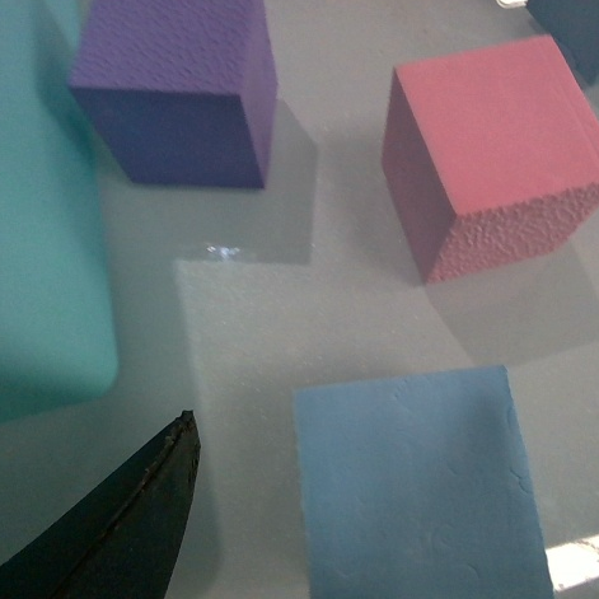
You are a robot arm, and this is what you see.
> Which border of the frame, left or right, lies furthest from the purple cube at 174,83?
Right
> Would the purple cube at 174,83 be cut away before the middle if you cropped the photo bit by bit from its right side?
No
